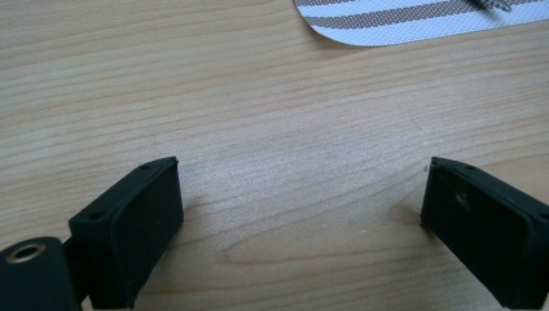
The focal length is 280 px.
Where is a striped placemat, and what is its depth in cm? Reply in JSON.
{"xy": [363, 22], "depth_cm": 14.5}
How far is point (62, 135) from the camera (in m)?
0.115
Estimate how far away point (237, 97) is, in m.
0.124
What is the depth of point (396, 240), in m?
0.097
